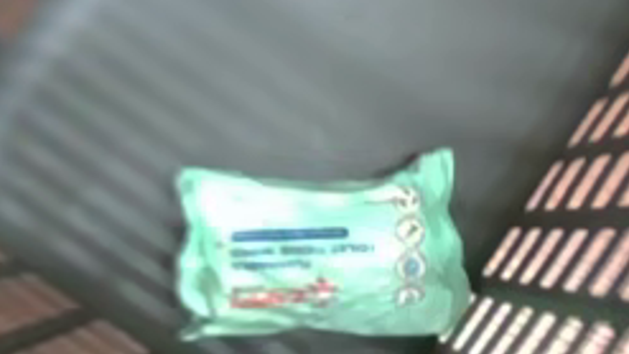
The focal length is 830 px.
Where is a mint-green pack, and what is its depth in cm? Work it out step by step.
Position in the image: (332, 255)
Opposite edges: (179, 261), (459, 241)
Span in the image = √((459 - 179)² + (261 - 241)²) = 281 px
True span ≈ 12.3 cm
Distance from the camera = focal length × true span / span in the image = 830 × 12.3 / 281 = 36.3 cm
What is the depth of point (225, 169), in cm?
38.2
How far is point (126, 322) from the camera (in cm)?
36.9
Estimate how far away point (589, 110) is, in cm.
40.7
